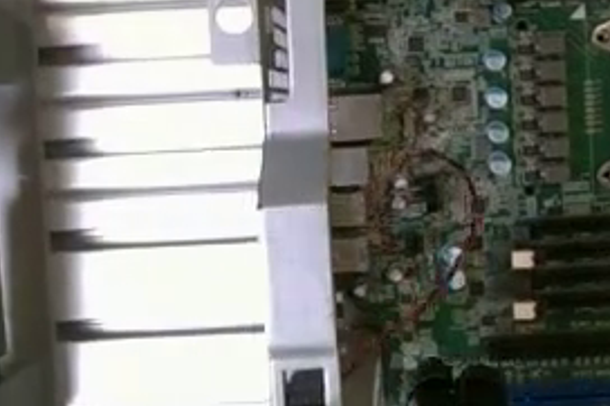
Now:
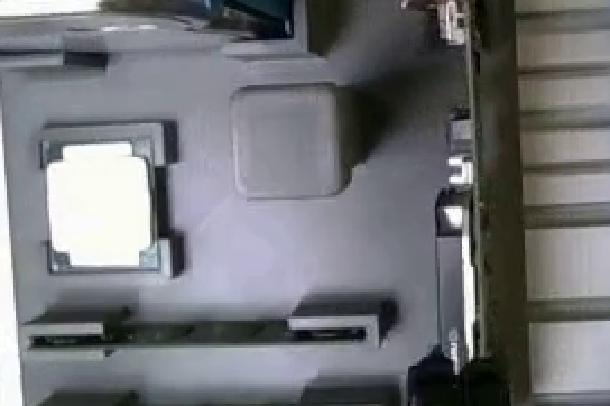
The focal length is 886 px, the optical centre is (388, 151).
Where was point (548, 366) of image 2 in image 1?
[72, 384]
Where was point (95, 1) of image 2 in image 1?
out of view
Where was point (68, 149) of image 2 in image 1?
out of view
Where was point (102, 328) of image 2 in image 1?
out of view
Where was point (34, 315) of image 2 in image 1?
out of view
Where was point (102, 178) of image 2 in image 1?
out of view
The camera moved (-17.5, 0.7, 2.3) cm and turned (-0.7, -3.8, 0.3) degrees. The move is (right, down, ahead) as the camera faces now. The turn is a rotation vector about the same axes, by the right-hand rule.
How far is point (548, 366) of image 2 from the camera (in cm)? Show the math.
Match in image 1: (72, 384)
Lens distortion: small
With the camera's turn undone = (72, 384) rotated by (0.7, 3.8, -0.3) degrees = (139, 369)
Disparity in x = 139 - 548 = -409 px
Pixels from centre = 139 - 388 = -249 px
Depth = (focal length · move right - pixels from centre · move ahead) / disparity = (886 · (-17.5) - (-249) · 2.3) / (-409) = (-15505 - (-572.7)) / (-409) = -14932.3 / (-409) = 36.5 cm
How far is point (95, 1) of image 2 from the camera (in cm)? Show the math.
Match in image 1: out of view, so can't triangulate
Depth ≈ 21.8 cm
